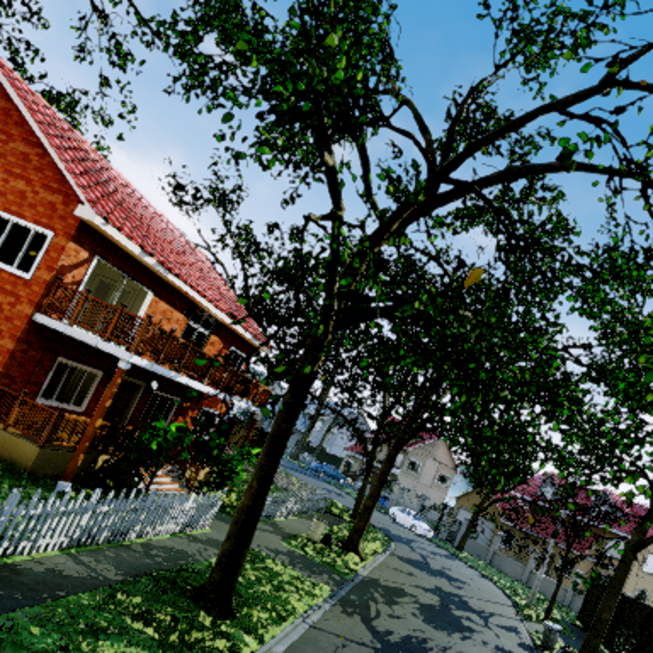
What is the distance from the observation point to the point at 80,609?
8457 mm

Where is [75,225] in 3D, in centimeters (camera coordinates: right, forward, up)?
(-645, 1593, 249)

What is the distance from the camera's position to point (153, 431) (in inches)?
681

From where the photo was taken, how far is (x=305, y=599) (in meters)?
13.4

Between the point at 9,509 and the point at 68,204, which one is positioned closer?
the point at 9,509

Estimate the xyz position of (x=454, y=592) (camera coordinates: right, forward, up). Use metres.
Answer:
(5.69, 22.20, -11.83)

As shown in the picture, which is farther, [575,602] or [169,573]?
[575,602]

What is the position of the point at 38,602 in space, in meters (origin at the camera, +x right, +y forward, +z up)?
(-4.20, 8.17, -4.12)

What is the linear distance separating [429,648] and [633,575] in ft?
118

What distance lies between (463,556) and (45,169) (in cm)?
3292

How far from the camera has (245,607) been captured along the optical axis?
11.2m

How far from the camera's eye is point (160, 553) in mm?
12415

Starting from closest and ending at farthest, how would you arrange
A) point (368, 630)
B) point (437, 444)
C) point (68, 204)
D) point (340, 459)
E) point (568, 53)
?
point (568, 53)
point (368, 630)
point (68, 204)
point (437, 444)
point (340, 459)

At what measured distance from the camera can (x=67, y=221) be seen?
1602 centimetres

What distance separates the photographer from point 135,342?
14.7 meters

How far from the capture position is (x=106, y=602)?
29.2ft

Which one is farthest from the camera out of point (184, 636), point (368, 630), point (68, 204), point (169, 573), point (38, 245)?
point (38, 245)

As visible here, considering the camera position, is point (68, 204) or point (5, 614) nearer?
point (5, 614)

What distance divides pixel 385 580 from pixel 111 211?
15186 mm

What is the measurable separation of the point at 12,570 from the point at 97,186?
11656 millimetres

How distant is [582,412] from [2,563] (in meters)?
14.5

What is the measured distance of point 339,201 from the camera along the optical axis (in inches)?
341

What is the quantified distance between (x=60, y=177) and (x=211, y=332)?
8.63 meters
